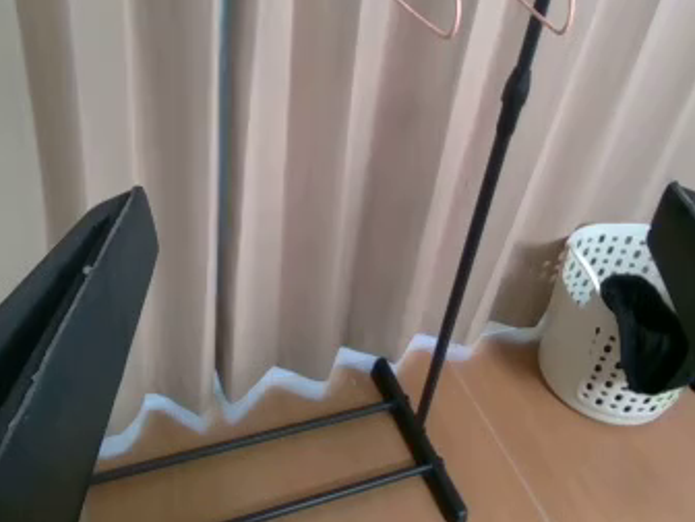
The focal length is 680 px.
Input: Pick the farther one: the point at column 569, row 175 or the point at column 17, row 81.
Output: Probably the point at column 569, row 175.
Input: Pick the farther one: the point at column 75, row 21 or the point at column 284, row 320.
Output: Probably the point at column 284, row 320.
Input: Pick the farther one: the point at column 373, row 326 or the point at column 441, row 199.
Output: Probably the point at column 373, row 326.
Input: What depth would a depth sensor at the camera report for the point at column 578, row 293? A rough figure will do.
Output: The point at column 578, row 293 sits about 1.4 m away.
